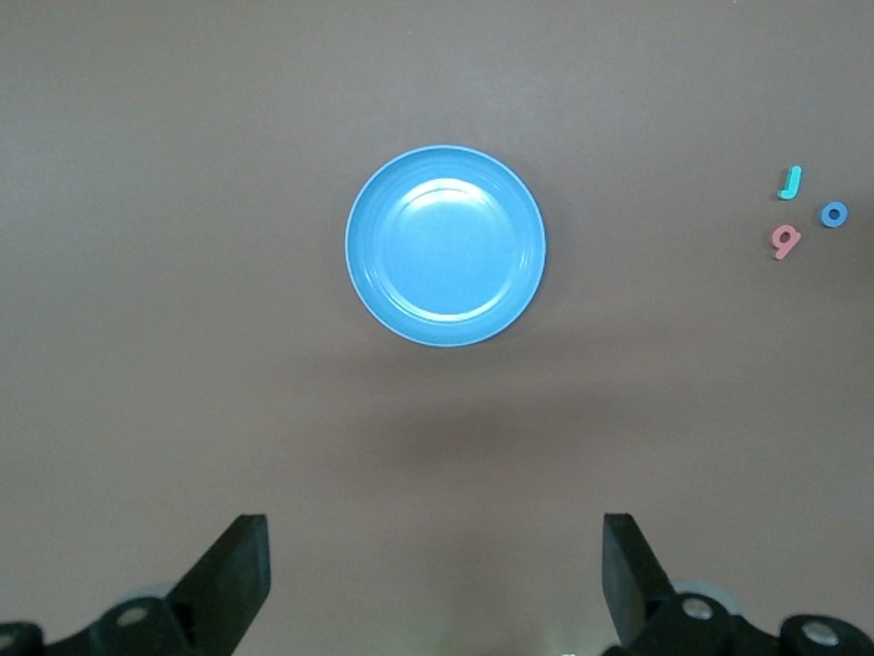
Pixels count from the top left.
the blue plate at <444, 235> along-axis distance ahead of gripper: 16.5 inches
